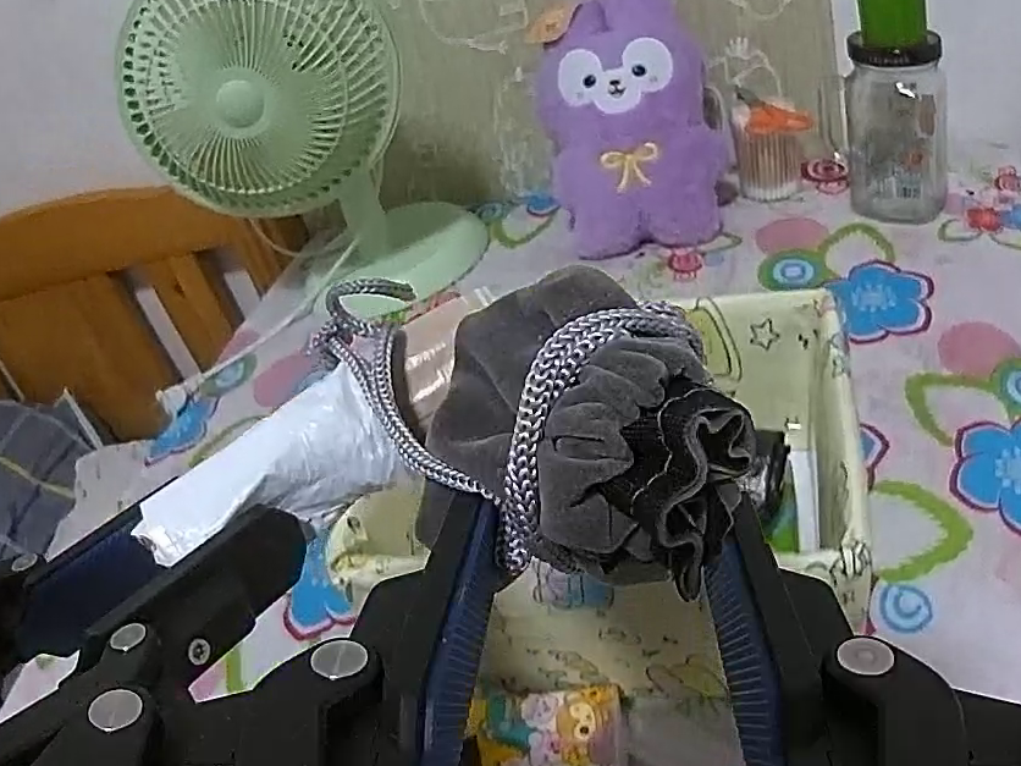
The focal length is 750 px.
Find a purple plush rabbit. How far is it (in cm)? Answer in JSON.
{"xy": [621, 81], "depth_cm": 55.9}
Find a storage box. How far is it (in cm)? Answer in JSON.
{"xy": [777, 351], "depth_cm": 34.9}
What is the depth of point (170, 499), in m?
0.135
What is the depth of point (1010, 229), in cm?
51.0
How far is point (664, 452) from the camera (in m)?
0.102
